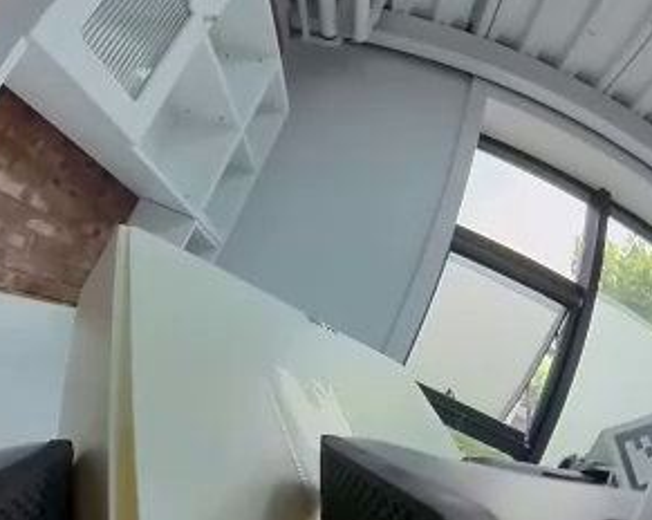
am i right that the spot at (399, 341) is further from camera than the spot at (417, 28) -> no
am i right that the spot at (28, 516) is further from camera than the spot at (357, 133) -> no
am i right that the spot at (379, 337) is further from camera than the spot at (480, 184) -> no
